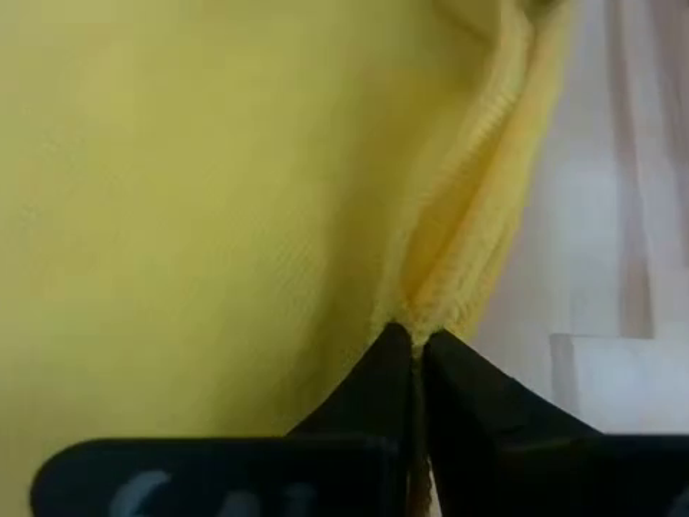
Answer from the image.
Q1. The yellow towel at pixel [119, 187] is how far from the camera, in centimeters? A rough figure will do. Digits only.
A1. 11

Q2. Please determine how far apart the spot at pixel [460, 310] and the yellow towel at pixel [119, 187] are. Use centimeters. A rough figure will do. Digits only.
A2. 9

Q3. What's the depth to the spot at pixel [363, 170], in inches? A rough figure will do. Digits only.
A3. 5

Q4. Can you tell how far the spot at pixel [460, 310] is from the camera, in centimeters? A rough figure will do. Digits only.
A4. 12

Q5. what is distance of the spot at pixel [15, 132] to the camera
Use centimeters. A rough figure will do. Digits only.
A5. 11

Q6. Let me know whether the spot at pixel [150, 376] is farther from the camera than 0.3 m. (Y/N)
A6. N

